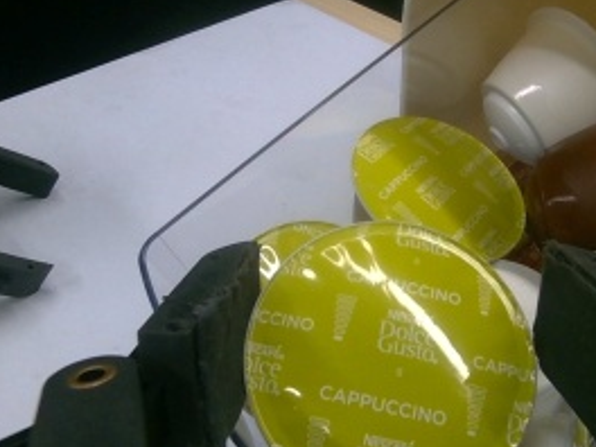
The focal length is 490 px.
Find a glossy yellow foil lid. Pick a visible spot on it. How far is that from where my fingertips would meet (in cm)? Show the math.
Where the fingertips would meet: at (394, 269), depth ≈ 11.2 cm
Glossy yellow foil lid: at (391, 360), depth ≈ 8.0 cm
Forward = object depth - fingertip depth = 8.0 - 11.2 = -3.2 cm
Right of the fingertips ≈ -0.3 cm
Down from the fingertips ≈ 1.3 cm
Straight-line distance = sqrt(forward^2 + right^2 + down^2) = sqrt((-3.2)^2 + (-0.3)^2 + 1.3^2) = 3.5 cm
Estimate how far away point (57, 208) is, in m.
0.32
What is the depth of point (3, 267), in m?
0.25
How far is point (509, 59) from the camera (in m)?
0.16
